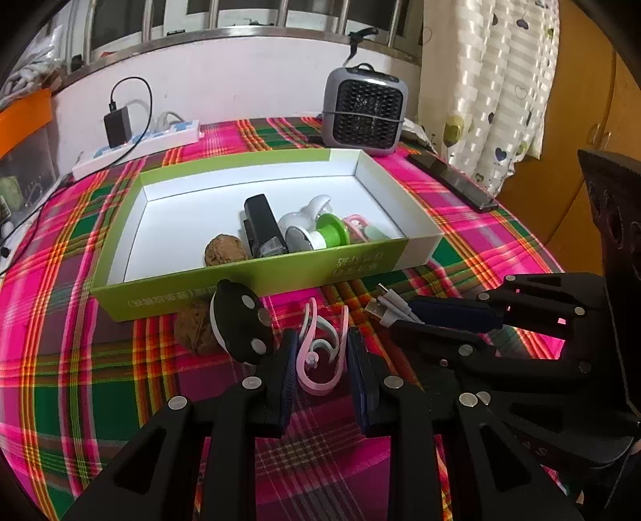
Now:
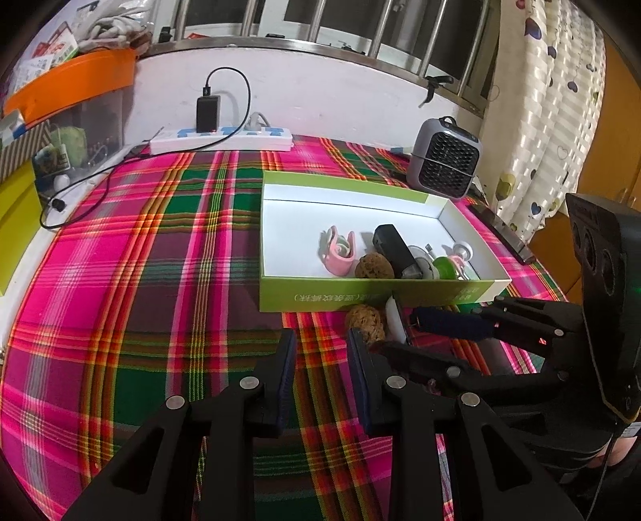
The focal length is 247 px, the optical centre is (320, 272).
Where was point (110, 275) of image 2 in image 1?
[31, 308]
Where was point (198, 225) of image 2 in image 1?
[90, 244]
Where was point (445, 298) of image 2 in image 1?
[333, 272]
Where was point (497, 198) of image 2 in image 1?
[446, 145]
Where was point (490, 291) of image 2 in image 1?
[410, 252]
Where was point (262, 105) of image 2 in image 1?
[172, 103]
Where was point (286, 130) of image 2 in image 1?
[195, 122]
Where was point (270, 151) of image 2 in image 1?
[177, 147]
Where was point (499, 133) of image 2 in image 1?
[438, 75]
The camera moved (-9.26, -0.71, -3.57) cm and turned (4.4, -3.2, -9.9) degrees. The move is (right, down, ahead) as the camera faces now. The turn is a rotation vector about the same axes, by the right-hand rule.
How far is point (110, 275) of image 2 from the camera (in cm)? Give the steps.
In image 1: (31, 308)
Lens distortion: too large to triangulate
Depth ≈ 15.0 cm
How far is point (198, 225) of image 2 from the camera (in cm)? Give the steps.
In image 1: (90, 244)
Lens distortion: too large to triangulate
Depth ≈ 21.2 cm
